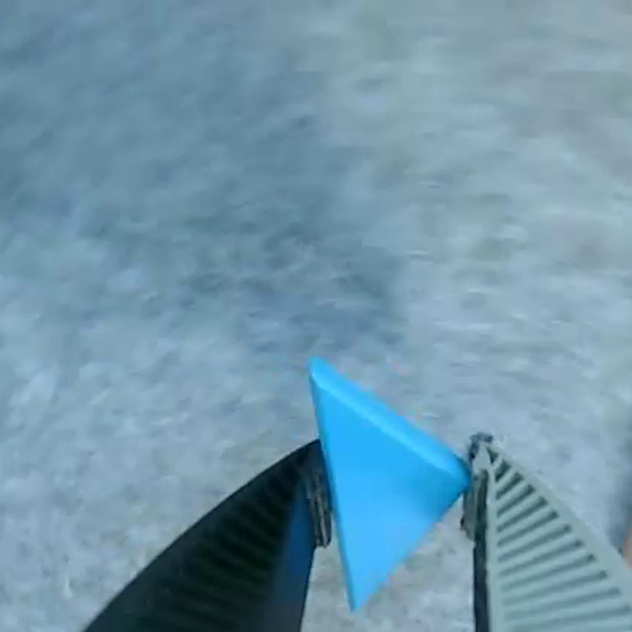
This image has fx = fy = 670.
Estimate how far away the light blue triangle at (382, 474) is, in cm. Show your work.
Physical span ≈ 2.4 cm
Edge pixels: (330, 484), (460, 460)
Span in the image = sqrt((460 - 330)^2 + (484 - 460)^2) = 132 px
Depth = focal length * physical span / span in the image = 670 * 2.4 / 132 = 12.2 cm
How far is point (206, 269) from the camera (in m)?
0.144
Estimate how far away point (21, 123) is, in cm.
13.6
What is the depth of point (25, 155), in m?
0.138
